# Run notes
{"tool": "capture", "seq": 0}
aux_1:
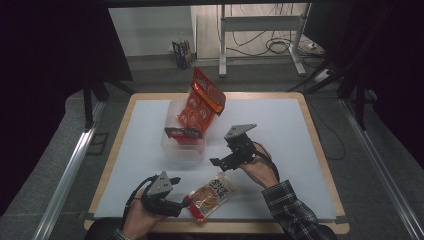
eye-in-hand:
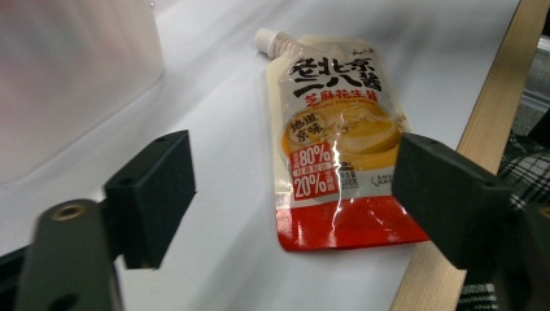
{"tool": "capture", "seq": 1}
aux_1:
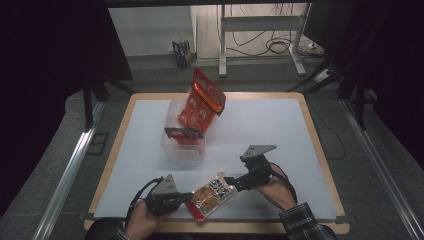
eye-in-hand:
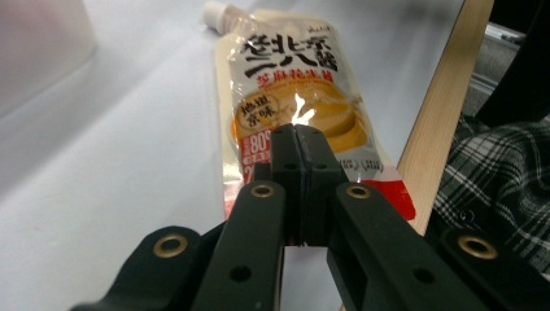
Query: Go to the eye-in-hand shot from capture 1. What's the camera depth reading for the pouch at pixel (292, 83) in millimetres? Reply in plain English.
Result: I'd say 158 mm.
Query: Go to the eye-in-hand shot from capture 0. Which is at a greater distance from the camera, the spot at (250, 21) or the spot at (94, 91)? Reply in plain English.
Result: It's the spot at (250, 21).
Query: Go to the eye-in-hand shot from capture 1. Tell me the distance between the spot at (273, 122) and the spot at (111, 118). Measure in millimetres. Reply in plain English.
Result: ~91 mm
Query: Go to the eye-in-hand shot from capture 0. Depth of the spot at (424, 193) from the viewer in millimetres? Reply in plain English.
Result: That's 90 mm.
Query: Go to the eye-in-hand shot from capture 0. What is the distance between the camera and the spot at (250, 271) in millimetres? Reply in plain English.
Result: Depth: 136 mm.
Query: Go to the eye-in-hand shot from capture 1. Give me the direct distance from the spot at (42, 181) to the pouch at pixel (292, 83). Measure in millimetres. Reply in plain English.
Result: 135 mm or so.
